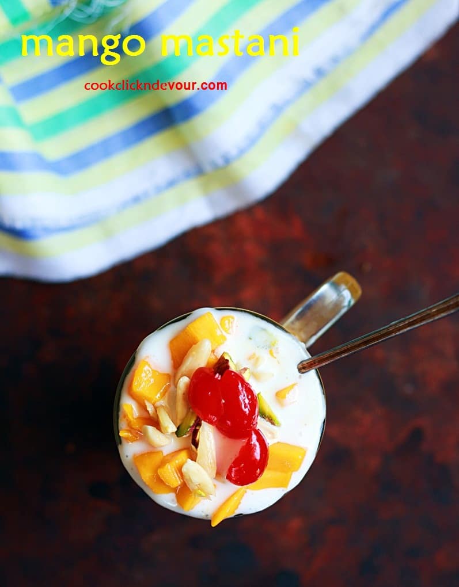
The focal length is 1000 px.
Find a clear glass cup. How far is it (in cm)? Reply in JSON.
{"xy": [293, 324], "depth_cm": 40.3}
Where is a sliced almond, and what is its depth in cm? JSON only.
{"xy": [207, 449], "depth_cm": 35.5}
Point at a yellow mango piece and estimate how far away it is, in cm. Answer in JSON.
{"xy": [196, 335], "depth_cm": 36.7}
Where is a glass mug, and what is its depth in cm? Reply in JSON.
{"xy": [304, 336], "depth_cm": 40.1}
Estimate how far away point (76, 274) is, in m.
0.451
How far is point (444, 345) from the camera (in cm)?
45.6
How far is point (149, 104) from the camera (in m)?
0.435
